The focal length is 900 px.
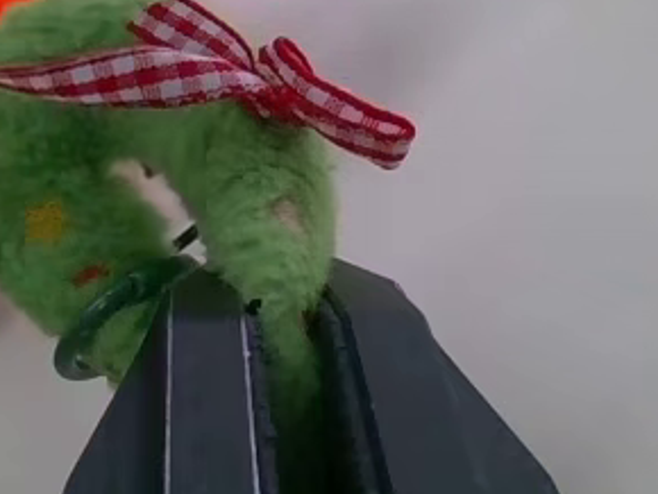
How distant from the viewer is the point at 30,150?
0.334ft

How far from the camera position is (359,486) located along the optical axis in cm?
6.6

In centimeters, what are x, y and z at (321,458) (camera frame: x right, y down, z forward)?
(-0.1, 1.8, 7.9)

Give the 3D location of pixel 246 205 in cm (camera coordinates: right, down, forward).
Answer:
(-0.8, -0.4, 9.0)

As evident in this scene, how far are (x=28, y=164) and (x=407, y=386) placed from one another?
0.180ft

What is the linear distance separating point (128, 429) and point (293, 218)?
0.031 metres

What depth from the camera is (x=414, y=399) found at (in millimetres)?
71

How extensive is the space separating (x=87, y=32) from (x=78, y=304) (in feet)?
0.103

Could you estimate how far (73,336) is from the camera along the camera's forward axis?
100 mm

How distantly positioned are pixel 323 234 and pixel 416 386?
2.4cm

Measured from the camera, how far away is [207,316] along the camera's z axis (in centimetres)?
7.8

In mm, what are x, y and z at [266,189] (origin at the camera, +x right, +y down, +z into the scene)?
(-6, -6, 90)

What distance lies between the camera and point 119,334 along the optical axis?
0.098m

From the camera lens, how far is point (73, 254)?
0.101 m

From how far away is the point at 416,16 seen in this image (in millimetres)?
265

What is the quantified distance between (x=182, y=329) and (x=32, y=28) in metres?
0.047

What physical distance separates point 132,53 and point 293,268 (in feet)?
0.097

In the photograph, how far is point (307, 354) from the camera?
0.083 meters
